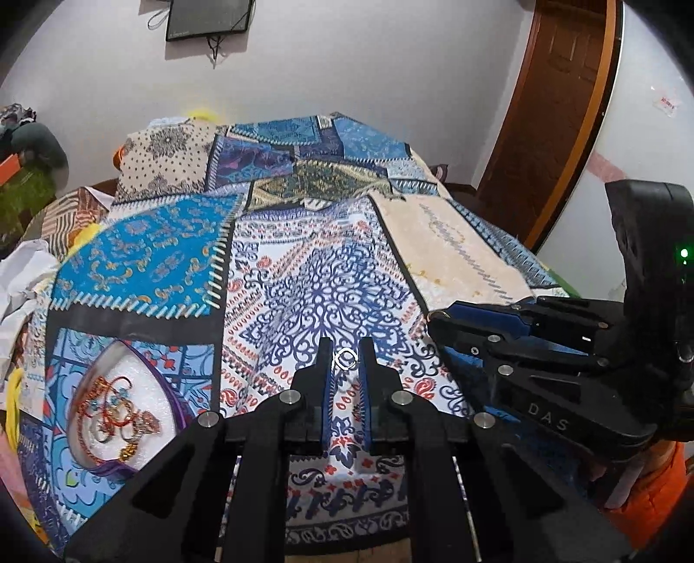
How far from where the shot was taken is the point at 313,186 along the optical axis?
1.335 ft

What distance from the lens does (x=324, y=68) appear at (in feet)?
3.464

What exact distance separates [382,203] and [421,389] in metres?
0.228

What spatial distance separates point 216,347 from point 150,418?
81 millimetres

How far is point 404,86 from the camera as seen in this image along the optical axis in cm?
125.8

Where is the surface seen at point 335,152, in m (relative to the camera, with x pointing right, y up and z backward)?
(-0.030, 0.319, -0.616)

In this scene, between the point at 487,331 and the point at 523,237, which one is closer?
the point at 487,331

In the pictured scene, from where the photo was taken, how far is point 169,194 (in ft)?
1.320

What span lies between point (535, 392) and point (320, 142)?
2.340 feet

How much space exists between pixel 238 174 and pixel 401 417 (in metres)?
0.571

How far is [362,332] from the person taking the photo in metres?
0.167

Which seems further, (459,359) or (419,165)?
(419,165)

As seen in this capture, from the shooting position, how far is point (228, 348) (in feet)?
0.599

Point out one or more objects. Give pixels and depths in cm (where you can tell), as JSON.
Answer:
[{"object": "bedspread", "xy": [312, 277], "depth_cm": 20.4}, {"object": "purple jewelry box", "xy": [173, 402], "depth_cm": 11.5}, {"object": "small silver ring", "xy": [345, 360]}]

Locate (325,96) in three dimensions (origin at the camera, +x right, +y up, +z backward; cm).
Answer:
(-11.6, 98.3, -118.5)

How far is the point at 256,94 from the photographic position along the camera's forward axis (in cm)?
104.3

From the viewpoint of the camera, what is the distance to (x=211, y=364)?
0.561 feet

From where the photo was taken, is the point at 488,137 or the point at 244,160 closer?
the point at 244,160
